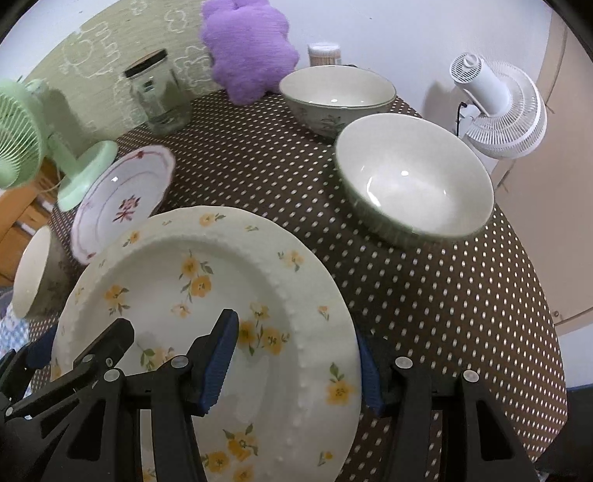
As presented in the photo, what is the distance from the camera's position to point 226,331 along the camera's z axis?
9.5cm

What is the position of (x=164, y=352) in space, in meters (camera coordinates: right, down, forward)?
(-0.084, 0.070, 0.123)

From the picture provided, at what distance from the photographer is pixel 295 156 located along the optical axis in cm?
25.9

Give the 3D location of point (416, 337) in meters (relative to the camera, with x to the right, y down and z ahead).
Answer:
(0.094, 0.073, 0.157)

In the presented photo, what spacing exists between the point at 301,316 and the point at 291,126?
26.1cm

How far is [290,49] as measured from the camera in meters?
0.28

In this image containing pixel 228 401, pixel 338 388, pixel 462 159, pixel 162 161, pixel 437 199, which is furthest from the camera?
pixel 162 161

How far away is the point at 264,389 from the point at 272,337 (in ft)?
0.09

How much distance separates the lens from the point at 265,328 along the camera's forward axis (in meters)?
0.11

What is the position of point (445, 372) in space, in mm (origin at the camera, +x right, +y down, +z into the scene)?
(119, 101, 140)

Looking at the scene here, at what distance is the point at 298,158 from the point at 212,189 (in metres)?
0.10

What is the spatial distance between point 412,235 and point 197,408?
132 millimetres

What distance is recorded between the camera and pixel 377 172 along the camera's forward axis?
193mm

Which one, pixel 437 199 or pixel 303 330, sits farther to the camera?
pixel 437 199

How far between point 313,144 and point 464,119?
1.472ft

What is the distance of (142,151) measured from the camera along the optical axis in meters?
0.26

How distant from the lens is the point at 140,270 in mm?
136

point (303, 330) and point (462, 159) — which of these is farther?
point (462, 159)

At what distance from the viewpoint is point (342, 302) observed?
10.3 cm

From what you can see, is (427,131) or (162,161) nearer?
(427,131)

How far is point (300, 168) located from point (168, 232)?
160 millimetres

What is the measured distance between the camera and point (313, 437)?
69 millimetres

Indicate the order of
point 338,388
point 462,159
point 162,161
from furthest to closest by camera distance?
point 162,161
point 462,159
point 338,388
